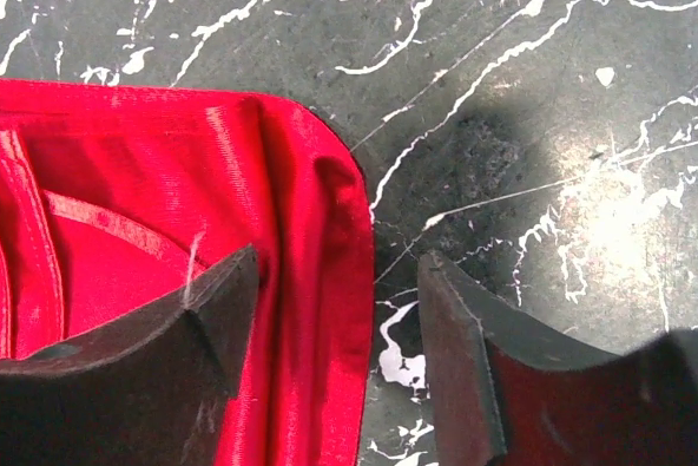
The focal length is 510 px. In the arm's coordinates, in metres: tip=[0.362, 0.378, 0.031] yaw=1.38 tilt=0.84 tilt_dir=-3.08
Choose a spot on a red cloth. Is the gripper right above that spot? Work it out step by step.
Red cloth: at (66, 181)
Where the gripper would land: (343, 255)
Offset right in the image ≈ -0.098 m
Offset up in the image ≈ 0.023 m
Image right, in the arm's axes = (cos(yaw), sin(yaw)) = (cos(1.38), sin(1.38)) = (0.190, 0.982)
Image up, in the arm's axes = (-sin(yaw), cos(yaw)) = (-0.982, 0.190)
Move = offset right × image right + offset up × image up = -0.098 × (0.190, 0.982) + 0.023 × (-0.982, 0.190) = (-0.041, -0.092) m
Goal = tip + move = (0.362, 0.378) + (-0.041, -0.092) = (0.321, 0.286) m
Length of the move = √((-0.041)² + (-0.092)²) = 0.101 m
Lined up (within 0.02 m)? 0.101 ≥ 0.02, so no
